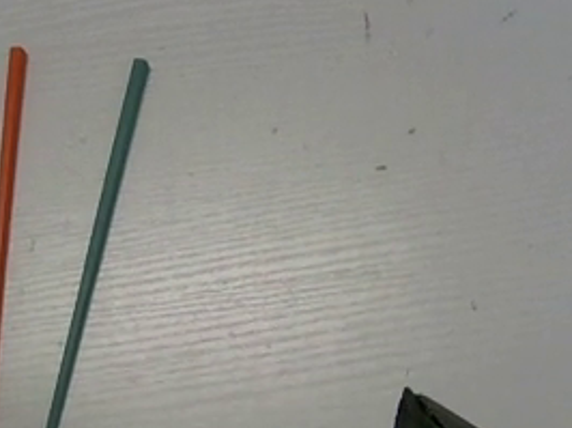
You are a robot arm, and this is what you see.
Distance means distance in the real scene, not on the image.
1. how far the point at (512, 35) from the point at (416, 308)
13.4 cm.
2. How far from the camera would you say the point at (416, 308) is?
37.2 cm.
3. 30 cm — is the point at (345, 166) closer than that to the camera? Return a boolean.
False
4. What's the camera depth reading for the point at (512, 35)?
40.5 cm.
5. I'm wondering how far the point at (317, 259) is from the point at (345, 166).
4.5 cm.
6. What is the distance between the camera and the point at (181, 272)?
38.1 cm.
